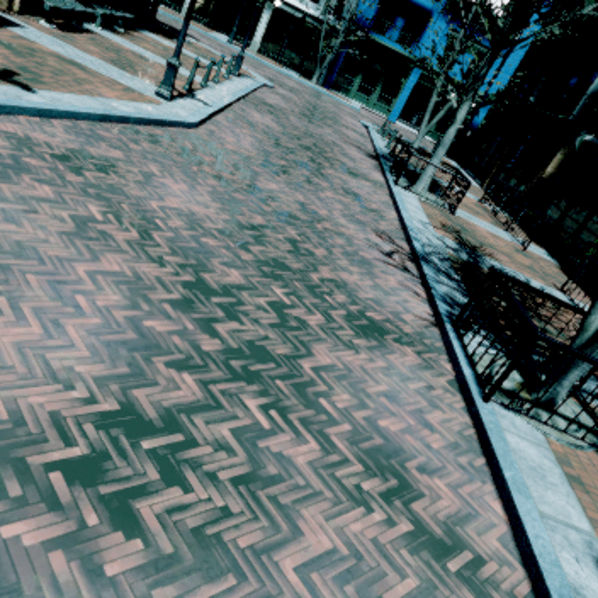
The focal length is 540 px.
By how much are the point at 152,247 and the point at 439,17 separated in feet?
118

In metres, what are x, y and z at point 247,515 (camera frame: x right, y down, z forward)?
(-0.36, 1.49, 3.59)

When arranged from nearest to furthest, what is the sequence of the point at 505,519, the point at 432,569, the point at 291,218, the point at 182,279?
the point at 432,569, the point at 505,519, the point at 182,279, the point at 291,218

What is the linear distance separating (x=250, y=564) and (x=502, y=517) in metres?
2.72

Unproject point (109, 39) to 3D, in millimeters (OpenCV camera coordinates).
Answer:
(-5790, -7793, 16961)

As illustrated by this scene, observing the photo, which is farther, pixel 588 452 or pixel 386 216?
pixel 386 216

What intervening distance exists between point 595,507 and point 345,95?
36652mm

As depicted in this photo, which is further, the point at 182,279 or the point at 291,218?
the point at 291,218

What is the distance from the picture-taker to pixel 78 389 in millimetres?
3909

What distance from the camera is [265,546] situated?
344cm

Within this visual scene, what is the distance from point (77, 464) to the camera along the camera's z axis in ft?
10.9

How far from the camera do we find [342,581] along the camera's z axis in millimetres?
3474

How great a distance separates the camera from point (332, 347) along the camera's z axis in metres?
6.30

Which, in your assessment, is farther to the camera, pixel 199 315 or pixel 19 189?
pixel 19 189

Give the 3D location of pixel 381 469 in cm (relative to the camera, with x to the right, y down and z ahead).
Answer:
(72, 151, 471)

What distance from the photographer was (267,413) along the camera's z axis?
468 cm

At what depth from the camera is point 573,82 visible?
24043mm

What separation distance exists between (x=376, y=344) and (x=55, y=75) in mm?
8412

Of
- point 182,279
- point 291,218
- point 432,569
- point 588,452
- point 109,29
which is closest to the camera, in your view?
point 432,569

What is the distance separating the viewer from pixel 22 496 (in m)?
2.98

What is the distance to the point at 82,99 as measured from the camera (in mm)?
10017

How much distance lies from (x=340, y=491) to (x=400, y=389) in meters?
2.14

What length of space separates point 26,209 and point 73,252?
88 centimetres
